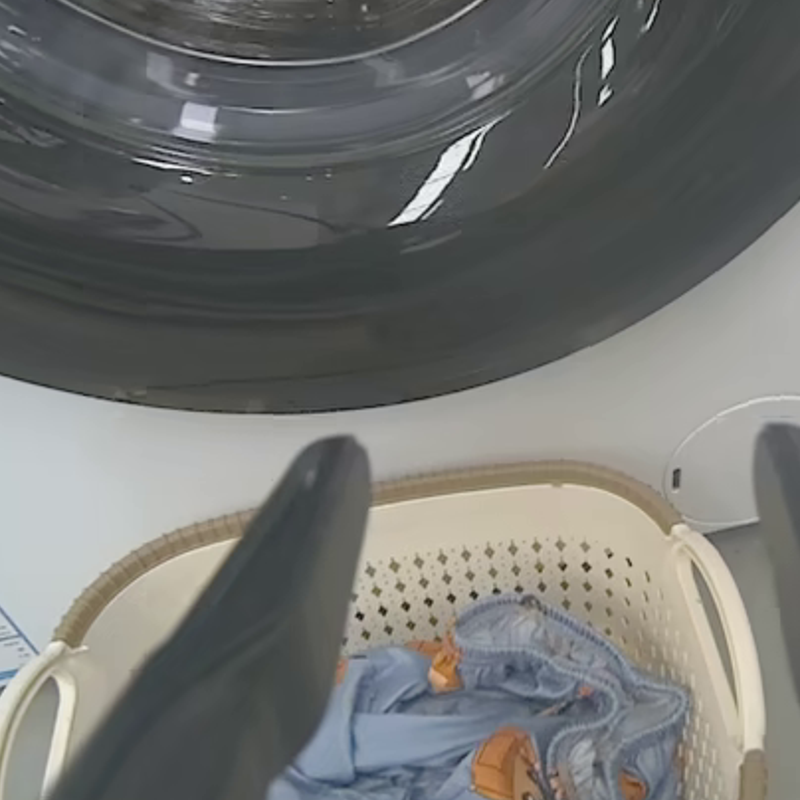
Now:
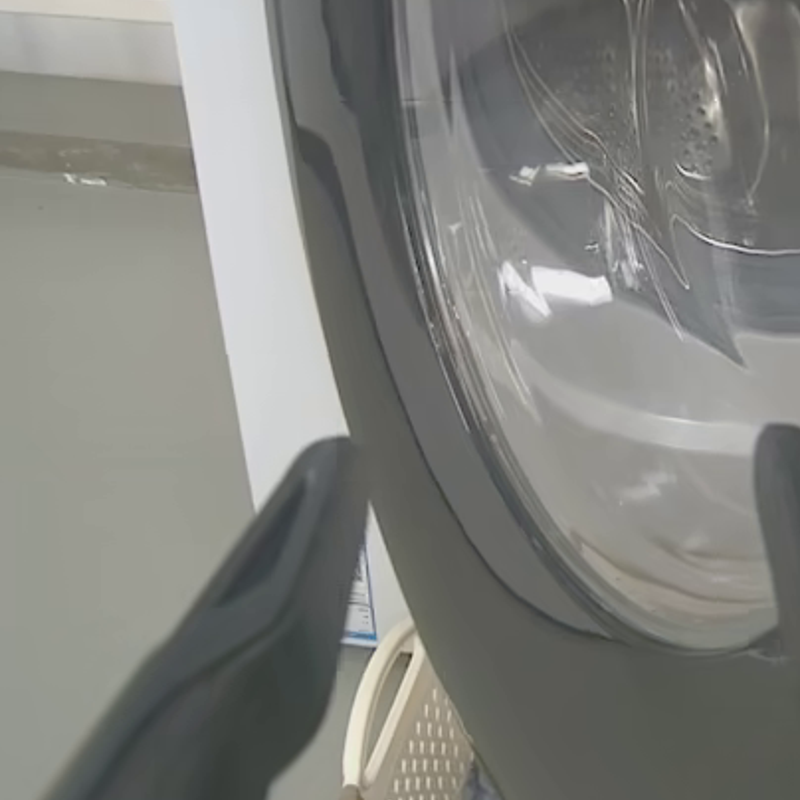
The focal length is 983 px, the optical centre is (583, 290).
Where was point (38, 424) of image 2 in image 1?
out of view
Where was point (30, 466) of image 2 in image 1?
out of view
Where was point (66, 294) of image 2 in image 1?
out of view
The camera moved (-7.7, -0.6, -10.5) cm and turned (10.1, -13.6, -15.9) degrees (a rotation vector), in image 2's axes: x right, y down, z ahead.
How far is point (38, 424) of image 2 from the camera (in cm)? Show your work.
Same point in image 1: out of view, so can't triangulate
Estimated depth ≈ 85.6 cm
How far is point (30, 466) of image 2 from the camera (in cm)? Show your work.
Same point in image 1: out of view, so can't triangulate
Estimated depth ≈ 80.9 cm
